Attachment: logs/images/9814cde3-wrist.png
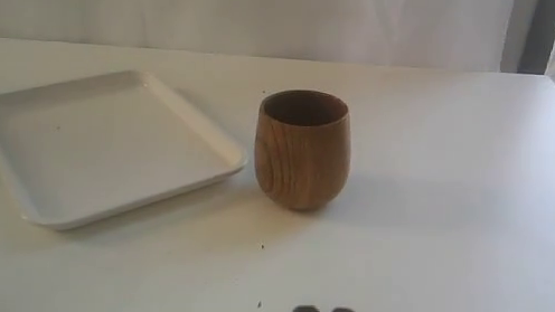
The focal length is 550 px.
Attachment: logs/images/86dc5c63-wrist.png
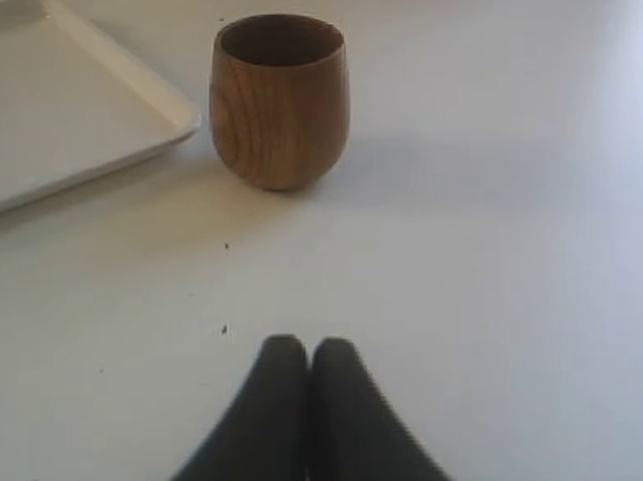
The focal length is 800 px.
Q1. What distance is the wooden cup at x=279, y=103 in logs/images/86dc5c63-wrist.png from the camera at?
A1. 0.423 metres.

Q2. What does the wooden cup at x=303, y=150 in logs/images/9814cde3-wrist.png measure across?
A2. 0.073 metres.

